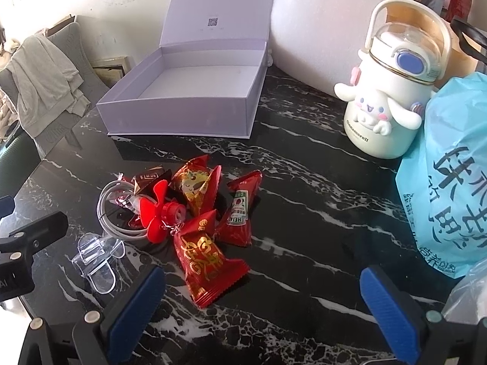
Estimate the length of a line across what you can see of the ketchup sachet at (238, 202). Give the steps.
Real size ≈ 6.7 cm
Opposite edges: (232, 244), (243, 175)
Apparent size = √((243 - 232)² + (244 - 175)²) = 70 px
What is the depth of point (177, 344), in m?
0.151
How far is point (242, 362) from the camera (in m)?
0.146
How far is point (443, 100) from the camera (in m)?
0.144
